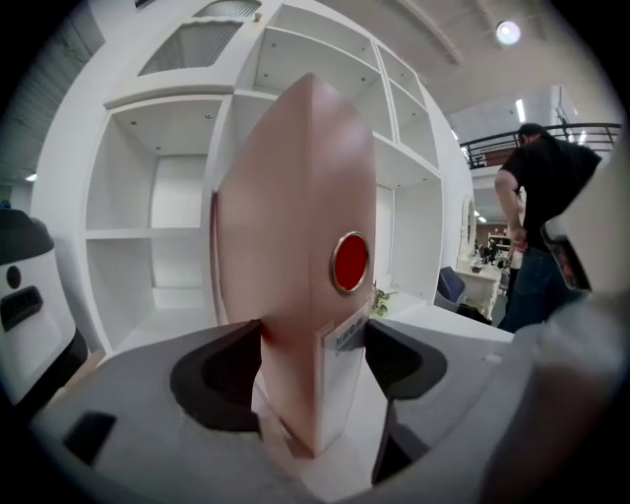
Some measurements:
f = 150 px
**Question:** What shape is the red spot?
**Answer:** Round

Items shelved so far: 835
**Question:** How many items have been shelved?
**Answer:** 835 items

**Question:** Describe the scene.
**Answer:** A gripper with dark fingertips is around a pink object that has a red spot on its side. Behind it are white shelves that look mostly empty. A person in a dark top stands on the right, facing away.

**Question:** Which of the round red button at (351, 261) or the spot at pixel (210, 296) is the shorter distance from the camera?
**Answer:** the round red button at (351, 261)

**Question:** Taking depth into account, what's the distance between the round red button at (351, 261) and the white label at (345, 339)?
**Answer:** 36 mm

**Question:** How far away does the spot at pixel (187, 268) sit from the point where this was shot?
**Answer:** 370 mm

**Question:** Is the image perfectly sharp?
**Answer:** No, it looks somewhat soft, with blur toward the right edge.

